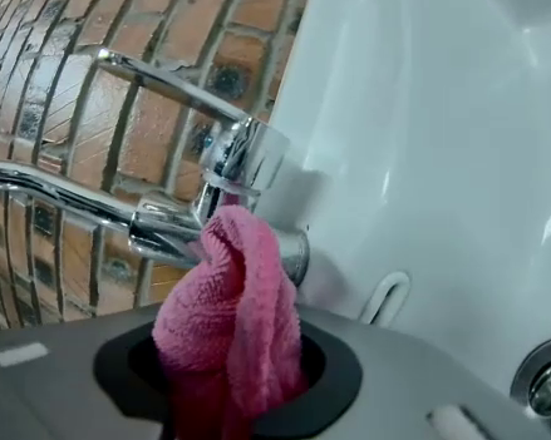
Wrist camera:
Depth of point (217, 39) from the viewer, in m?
I'd estimate 0.134 metres.
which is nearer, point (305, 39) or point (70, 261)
I'd say point (305, 39).
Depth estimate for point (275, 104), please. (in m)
The camera is 0.157 metres from point (275, 104).
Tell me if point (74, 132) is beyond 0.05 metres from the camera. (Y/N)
Y
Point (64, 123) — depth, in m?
That's 0.124 metres.
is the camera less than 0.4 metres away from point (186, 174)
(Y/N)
Y
